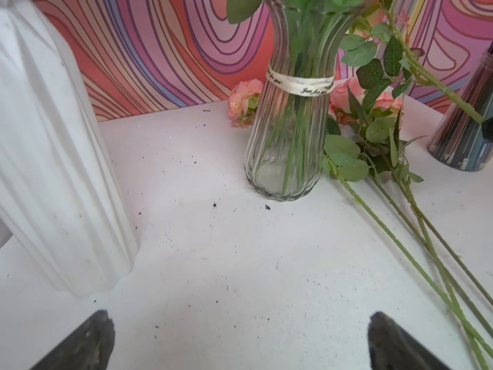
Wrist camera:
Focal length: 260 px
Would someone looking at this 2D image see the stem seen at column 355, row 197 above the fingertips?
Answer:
Yes.
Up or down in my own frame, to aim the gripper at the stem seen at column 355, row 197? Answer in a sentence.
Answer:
To aim directly at the stem seen at column 355, row 197, the end effector must shift, in its own frame, down.
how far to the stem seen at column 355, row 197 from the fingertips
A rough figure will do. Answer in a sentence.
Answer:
The fingertips are 295 mm from the stem seen at column 355, row 197.
